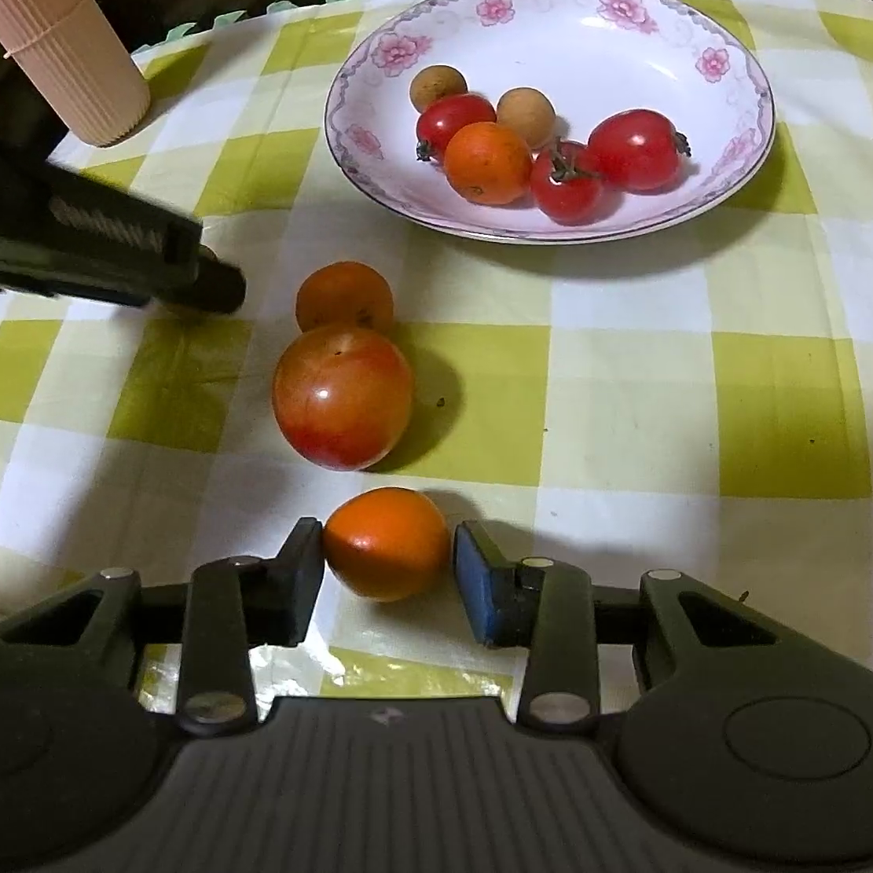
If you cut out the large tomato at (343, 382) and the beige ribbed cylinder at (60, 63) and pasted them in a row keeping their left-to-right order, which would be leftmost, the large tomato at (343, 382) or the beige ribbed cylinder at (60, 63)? the beige ribbed cylinder
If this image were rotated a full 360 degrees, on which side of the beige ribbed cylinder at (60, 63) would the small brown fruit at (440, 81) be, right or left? right
